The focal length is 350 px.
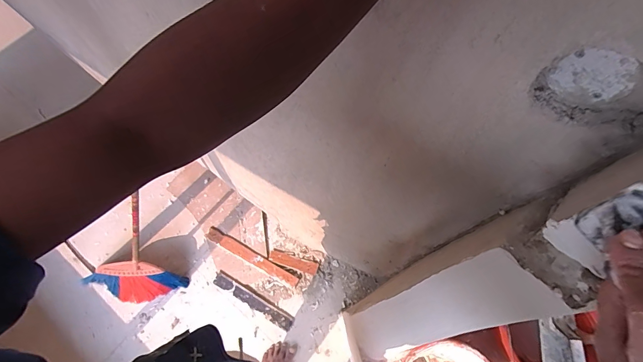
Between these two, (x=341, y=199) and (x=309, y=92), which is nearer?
(x=309, y=92)

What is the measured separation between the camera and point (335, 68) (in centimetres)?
40.0

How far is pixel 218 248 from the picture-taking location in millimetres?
1386

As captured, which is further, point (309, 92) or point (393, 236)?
point (393, 236)

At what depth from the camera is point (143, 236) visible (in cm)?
144.1

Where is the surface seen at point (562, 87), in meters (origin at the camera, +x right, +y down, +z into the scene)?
(0.219, -0.085, 0.316)

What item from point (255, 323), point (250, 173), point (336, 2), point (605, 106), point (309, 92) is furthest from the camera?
point (255, 323)

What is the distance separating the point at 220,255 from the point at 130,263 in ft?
1.023

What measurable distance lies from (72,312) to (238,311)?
2.041ft

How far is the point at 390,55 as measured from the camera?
1.169ft

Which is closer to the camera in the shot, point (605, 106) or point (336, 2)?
point (336, 2)

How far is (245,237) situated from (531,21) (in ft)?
4.220

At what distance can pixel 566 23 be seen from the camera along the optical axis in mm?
247

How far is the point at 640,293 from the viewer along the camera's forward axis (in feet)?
0.607

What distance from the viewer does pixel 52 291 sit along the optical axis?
4.260 feet

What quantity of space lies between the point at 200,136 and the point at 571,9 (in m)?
0.268

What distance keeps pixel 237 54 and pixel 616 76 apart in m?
0.300

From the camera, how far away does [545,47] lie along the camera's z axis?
27.1 cm

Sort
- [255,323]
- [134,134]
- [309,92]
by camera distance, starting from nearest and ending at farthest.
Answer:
[134,134] < [309,92] < [255,323]

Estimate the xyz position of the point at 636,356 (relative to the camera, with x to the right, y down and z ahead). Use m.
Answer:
(0.163, 0.091, 0.181)

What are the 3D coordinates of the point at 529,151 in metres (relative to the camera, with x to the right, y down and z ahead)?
(0.225, -0.031, 0.376)

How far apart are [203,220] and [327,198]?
80.8 centimetres

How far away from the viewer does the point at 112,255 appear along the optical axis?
1.405m
